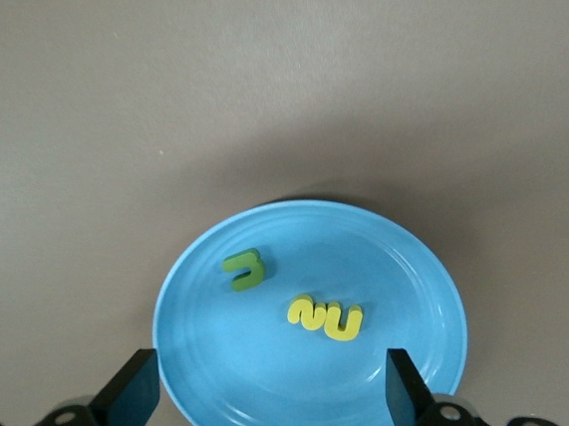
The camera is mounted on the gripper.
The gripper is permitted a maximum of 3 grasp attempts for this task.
- Tell me how far into the scene point (251, 343) sits, measured from the camera.
- 10.3 in
- What's the distance between the blue plate at (215, 356) and point (187, 57)?
- 7.6 in
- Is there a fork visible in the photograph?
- No, there is not.
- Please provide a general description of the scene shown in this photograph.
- A round blue plate rests on a plain greyish-beige surface, with a green piece and yellow pieces shaped like characters lying on it. The dark fingers of a gripper are visible at the lower left and lower right edges of the photograph.
- In terms of depth, which comes first from the camera: the blue plate at (215, 356) or point (187, 57)?
- point (187, 57)
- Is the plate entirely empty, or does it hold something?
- The plate is holding a few small character-shaped pieces.
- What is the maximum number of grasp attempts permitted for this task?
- The maximum permitted is 3 grasp attempts.
- how about point (342, 182), is it farther than 17 in from the camera
(yes/no)
- no
